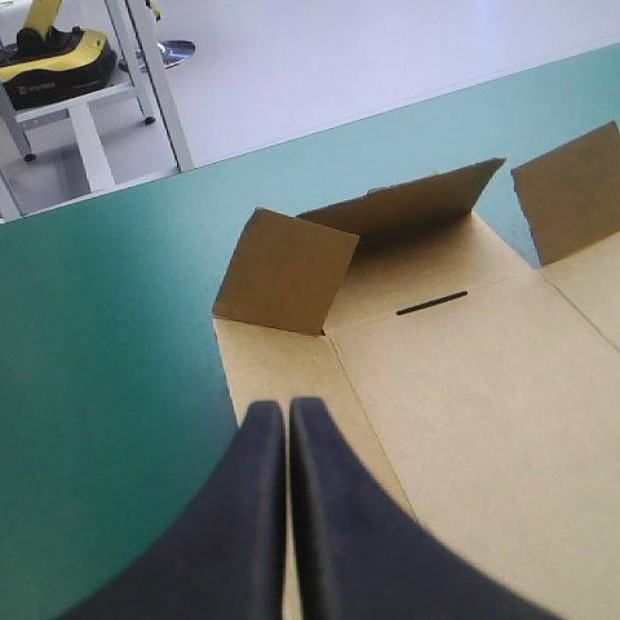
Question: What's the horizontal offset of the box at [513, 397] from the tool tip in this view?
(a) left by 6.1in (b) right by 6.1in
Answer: b

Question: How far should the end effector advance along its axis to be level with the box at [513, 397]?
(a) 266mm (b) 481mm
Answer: a

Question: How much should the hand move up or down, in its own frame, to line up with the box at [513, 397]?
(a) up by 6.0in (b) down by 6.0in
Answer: b

